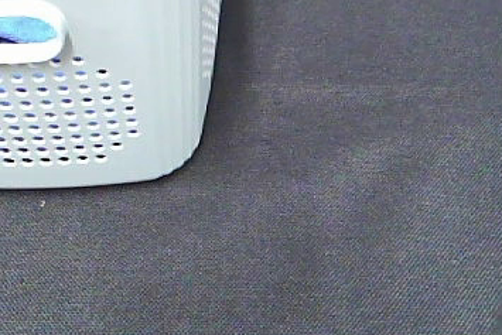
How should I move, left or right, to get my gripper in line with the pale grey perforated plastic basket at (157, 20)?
left
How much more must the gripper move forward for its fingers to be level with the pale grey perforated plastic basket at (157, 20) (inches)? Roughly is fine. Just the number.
8
